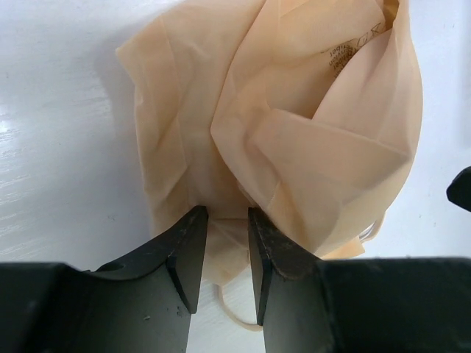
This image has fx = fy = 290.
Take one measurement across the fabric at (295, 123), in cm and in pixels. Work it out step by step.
Actual span: about 12.4 cm
Endpoints: (139, 156), (422, 98)
Apparent span = sqrt((422 - 139)^2 + (156 - 98)^2) = 289 px
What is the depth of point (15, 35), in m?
0.098
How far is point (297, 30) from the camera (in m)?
0.108
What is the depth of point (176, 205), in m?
0.133
